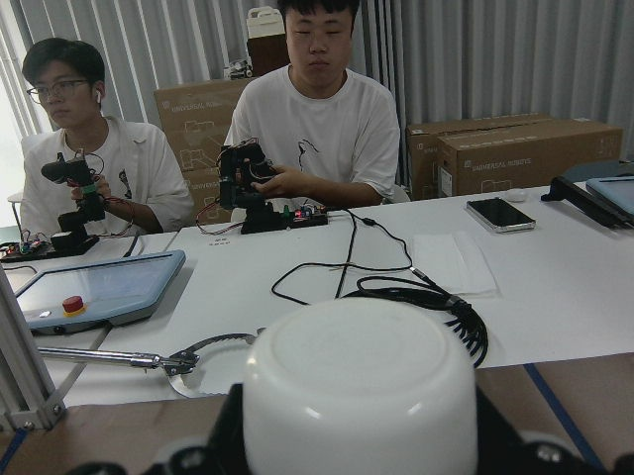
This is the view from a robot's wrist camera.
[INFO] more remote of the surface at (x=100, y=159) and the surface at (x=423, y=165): surface at (x=423, y=165)
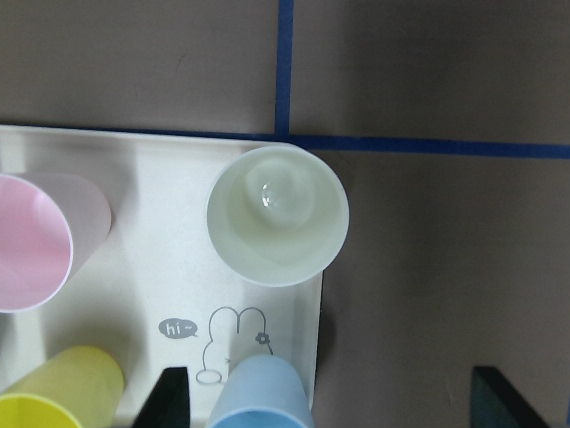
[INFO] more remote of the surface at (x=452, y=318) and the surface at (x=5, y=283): surface at (x=452, y=318)
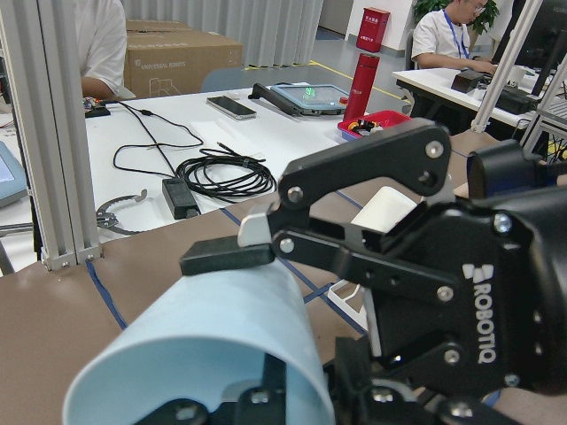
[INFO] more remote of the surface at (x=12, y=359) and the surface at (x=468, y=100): surface at (x=468, y=100)
